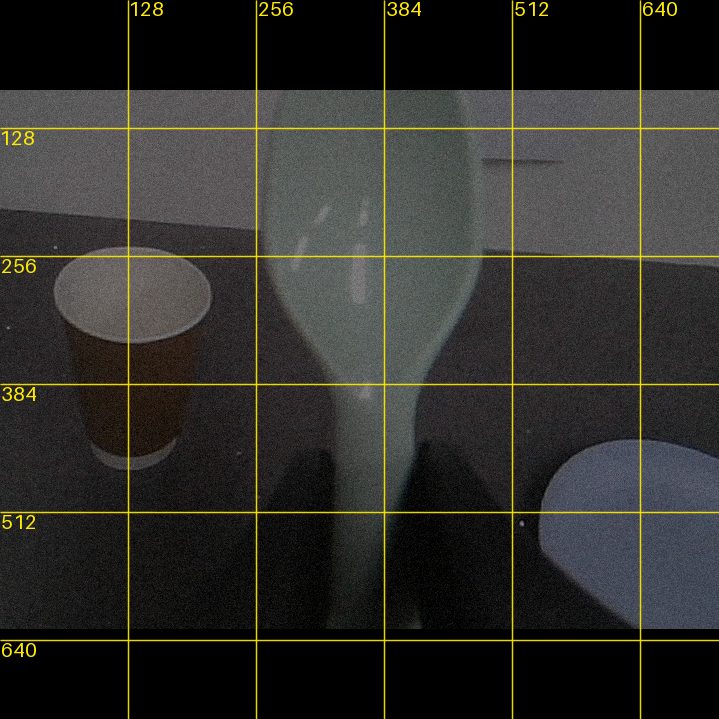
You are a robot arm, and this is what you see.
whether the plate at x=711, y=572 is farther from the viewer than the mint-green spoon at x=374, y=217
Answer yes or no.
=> yes
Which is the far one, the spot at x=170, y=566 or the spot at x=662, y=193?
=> spot at x=662, y=193
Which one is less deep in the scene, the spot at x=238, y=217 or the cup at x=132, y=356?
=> cup at x=132, y=356
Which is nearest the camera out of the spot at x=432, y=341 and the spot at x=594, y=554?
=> spot at x=432, y=341
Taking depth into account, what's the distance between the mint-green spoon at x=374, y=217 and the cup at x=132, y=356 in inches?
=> 12.9
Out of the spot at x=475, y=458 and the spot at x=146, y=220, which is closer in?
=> spot at x=475, y=458
